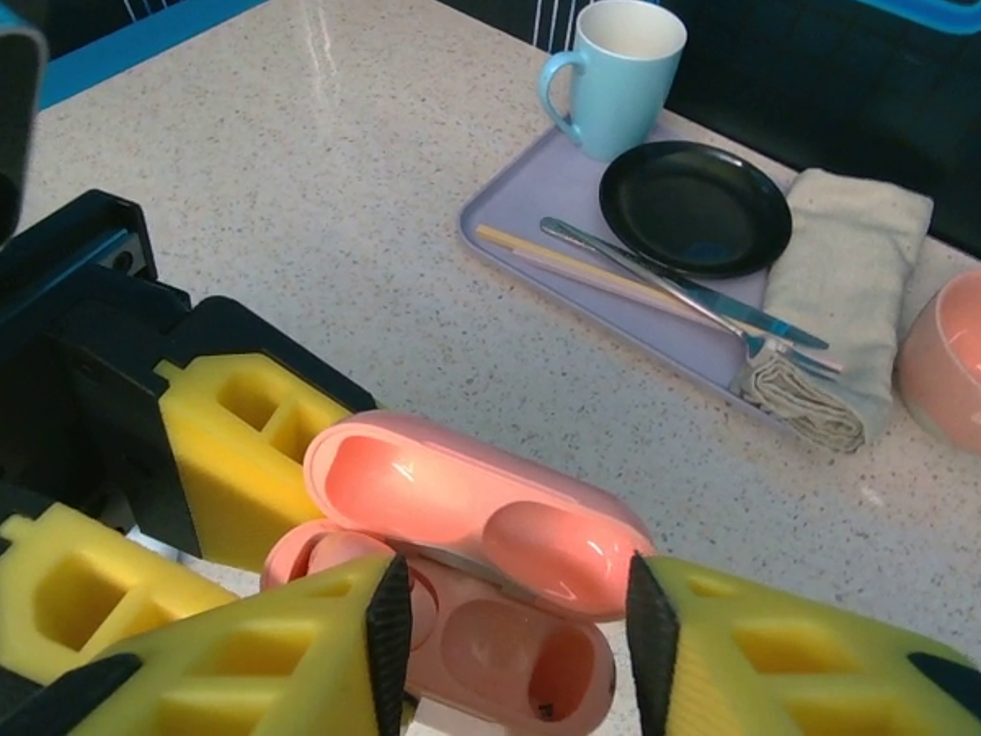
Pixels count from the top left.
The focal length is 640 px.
**Rotating the image by a full turn, which half holds the pink cup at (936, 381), left or right?
[A] left
[B] right**
B

**Suppose you stand behind the camera facing the same way. Which shoulder, right or left, is the pink cup closer to?
[A] right
[B] left**
A

**If you stood opposite the camera facing the lens, which side is the napkin at (838, 279) on, right or left?
[A] left
[B] right**
A

